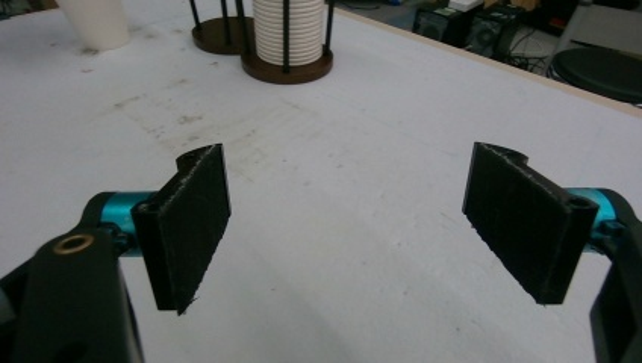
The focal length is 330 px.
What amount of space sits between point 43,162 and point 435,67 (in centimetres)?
40.3

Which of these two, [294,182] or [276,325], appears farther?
[294,182]

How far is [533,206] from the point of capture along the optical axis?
7.9 cm

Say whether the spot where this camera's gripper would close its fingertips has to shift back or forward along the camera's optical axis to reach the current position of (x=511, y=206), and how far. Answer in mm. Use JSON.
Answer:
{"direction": "back", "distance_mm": 25}

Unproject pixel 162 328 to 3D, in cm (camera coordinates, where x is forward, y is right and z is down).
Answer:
(16.6, -8.0, 7.5)

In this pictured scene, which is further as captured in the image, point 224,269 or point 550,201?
point 224,269

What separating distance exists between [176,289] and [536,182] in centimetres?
8.9

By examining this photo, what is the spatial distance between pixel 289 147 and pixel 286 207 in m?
0.067

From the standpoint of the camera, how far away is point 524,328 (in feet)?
0.569

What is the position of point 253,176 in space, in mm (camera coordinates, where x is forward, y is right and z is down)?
(249, -51, -4)

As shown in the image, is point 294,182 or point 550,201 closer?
point 550,201

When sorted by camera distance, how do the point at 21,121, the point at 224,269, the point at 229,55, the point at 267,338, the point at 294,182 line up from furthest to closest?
the point at 229,55
the point at 21,121
the point at 294,182
the point at 224,269
the point at 267,338

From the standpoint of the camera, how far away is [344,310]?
0.177 m

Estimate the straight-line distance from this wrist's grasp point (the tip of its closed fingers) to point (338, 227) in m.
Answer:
0.108

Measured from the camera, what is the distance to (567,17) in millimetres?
2167

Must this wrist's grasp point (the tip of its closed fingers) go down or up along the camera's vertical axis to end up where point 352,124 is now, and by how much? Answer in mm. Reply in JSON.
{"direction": "up", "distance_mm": 58}

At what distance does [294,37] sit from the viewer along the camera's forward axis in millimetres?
339

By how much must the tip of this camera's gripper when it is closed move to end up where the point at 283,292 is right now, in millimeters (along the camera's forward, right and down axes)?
(70, -29, 56)

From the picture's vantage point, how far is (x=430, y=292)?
0.186 m

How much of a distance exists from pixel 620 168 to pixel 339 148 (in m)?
0.234

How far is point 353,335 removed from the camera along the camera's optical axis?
168mm

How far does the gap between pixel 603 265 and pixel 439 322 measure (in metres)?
0.120

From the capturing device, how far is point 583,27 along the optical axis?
1.414m

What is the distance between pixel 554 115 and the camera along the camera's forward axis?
0.329 metres

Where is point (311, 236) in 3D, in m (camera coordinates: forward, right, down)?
(0.211, -0.006, 0.036)

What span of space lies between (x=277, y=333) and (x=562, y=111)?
353 millimetres

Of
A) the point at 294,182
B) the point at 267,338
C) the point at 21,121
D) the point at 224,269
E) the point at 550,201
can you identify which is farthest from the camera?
the point at 21,121
